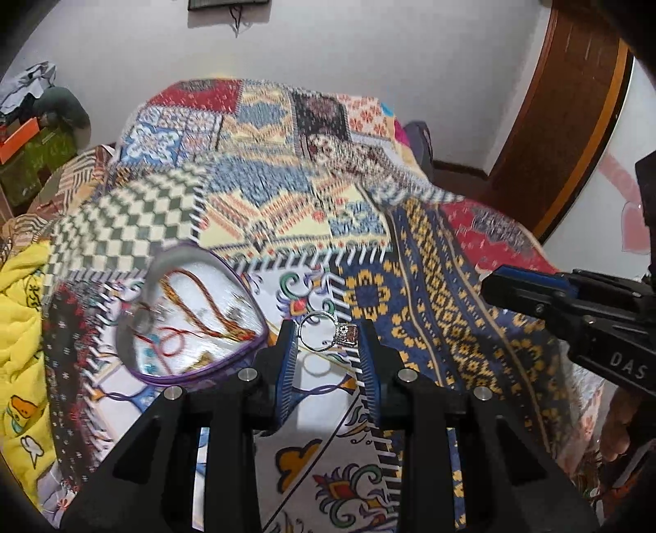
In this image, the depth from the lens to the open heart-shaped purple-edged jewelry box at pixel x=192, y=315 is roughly 0.14 m.
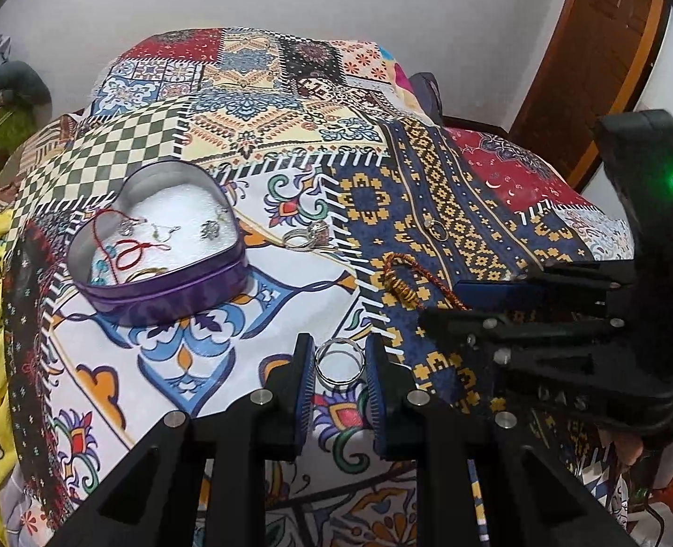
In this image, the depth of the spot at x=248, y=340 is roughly 0.13 m.
